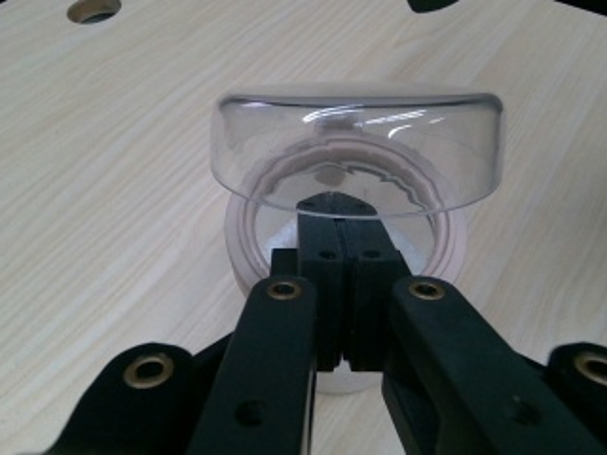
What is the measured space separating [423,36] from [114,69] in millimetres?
258

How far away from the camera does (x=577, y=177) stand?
265 millimetres

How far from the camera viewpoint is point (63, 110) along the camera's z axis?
0.306 metres

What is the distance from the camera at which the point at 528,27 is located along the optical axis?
0.354m

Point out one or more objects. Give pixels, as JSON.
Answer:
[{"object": "clear domed lid", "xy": [357, 150]}]

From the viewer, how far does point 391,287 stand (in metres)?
0.075

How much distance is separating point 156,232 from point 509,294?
20.4 cm

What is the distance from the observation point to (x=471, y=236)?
24.1cm

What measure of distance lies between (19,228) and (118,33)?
20.4 centimetres

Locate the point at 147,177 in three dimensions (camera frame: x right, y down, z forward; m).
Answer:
(-0.103, -0.033, 0.270)

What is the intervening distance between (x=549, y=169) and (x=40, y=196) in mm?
330

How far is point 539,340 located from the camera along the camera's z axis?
208 millimetres

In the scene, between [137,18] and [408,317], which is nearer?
[408,317]

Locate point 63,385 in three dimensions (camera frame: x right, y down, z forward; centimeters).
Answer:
(-11.7, 7.7, 19.9)

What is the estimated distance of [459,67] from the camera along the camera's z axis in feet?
1.071

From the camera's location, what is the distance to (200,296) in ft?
0.732

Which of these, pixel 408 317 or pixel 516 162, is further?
pixel 516 162

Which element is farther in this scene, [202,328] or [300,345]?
[202,328]
